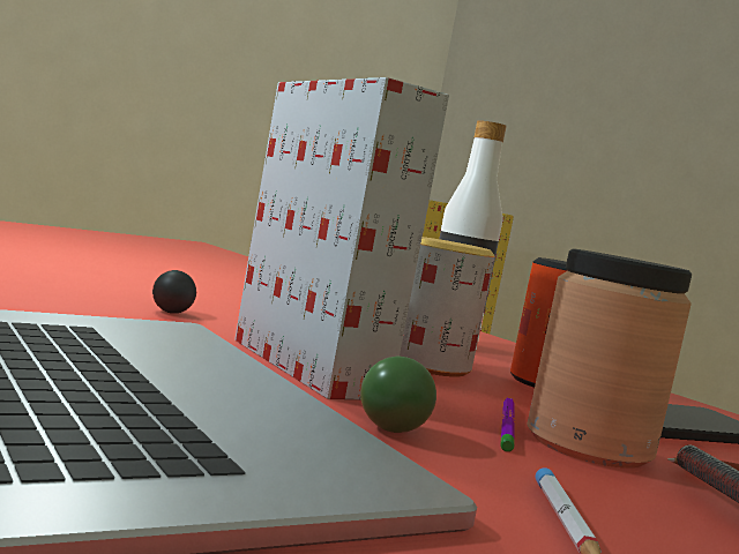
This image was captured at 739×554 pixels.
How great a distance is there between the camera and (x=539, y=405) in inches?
20.90

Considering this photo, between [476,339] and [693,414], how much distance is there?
0.185 metres

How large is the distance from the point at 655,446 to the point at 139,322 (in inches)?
14.74

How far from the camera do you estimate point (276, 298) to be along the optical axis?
24.14 inches

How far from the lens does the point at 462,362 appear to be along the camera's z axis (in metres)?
0.688

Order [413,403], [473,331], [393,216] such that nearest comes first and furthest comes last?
[413,403] < [393,216] < [473,331]

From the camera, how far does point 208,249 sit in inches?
52.76

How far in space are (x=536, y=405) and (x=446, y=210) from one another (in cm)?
33.6

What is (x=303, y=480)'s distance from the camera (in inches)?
13.86

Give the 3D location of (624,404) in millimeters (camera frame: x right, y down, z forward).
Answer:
(154, 78, 500)

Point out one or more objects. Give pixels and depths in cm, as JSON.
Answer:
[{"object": "pencil", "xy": [508, 425], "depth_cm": 53.3}, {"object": "box", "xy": [340, 227], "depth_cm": 54.6}, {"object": "jar", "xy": [610, 358], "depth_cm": 49.9}, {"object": "laptop", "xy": [97, 440], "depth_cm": 34.9}]

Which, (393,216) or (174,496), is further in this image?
(393,216)

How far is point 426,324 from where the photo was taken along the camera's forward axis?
0.678 meters

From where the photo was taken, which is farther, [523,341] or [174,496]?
[523,341]

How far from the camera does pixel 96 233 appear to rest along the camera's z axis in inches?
50.09

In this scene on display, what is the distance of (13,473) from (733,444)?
1.755 ft

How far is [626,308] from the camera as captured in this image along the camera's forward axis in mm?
495

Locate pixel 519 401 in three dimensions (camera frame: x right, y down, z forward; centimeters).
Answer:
(11.8, 9.8, 64.5)
